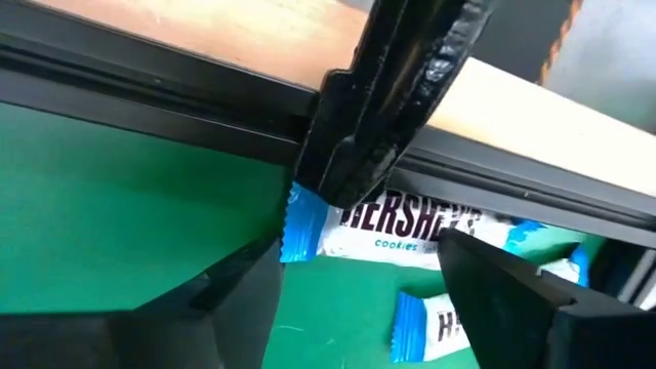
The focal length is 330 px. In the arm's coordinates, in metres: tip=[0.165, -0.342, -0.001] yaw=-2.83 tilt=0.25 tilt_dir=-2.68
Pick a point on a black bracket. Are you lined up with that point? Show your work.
Black bracket: pixel (381, 96)
Going straight down, the gripper lands at: (367, 242)
Gap right in the picture ≈ -0.008 m (measured in the arm's xy plane; from this camera angle, the point appears right of the landing spot)
Gap up in the picture ≈ 0.048 m
Picture right, in the arm's axes = (cos(yaw), sin(yaw)) = (cos(-2.83), sin(-2.83)) = (-0.952, -0.307)
Picture up, in the arm's axes = (-sin(yaw), cos(yaw)) = (0.307, -0.952)
Move = gap right · picture right + gap up · picture up = -0.008 · (-0.952, -0.307) + 0.048 · (0.307, -0.952) = (0.022, -0.043) m
New position = tip + move = (0.165, -0.342) + (0.022, -0.043) = (0.187, -0.385) m
Length of the move = √(0.022² + (-0.043)²) = 0.048 m
Lined up (within 0.02 m)? 0.048 ≥ 0.02, so no
